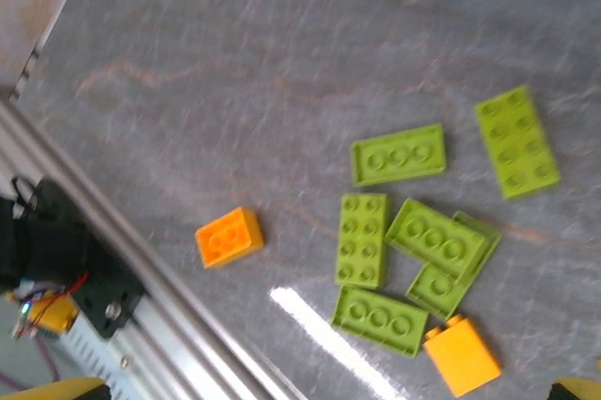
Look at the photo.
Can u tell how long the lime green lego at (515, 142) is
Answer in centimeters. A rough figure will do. 6 centimeters
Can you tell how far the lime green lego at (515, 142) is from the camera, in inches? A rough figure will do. 10 inches
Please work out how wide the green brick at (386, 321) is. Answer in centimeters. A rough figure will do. 3 centimeters
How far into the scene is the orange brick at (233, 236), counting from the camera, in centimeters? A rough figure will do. 35 centimeters
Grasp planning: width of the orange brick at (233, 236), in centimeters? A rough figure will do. 4 centimeters
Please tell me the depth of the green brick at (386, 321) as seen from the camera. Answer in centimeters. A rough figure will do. 30 centimeters
